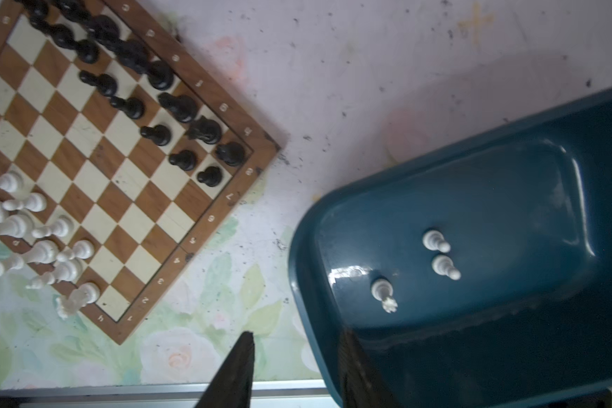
Operator: Would the centre of the photo get closer to the blue tray at pixel column 523, row 334 if the blue tray at pixel column 523, row 334 were nudged slightly rightward? Return JSON.
Robot: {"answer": "no"}
Operator: If you were moving the white pawn at pixel column 87, row 295 instead, would you move it right or left, as the camera sees it, to put it dead centre? Return JSON.
Robot: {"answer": "right"}
Operator: Would a gripper entering from the left border of the photo reach the white pawn at pixel column 87, row 295 sooner than one entering from the right border? Return JSON.
Robot: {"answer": "yes"}
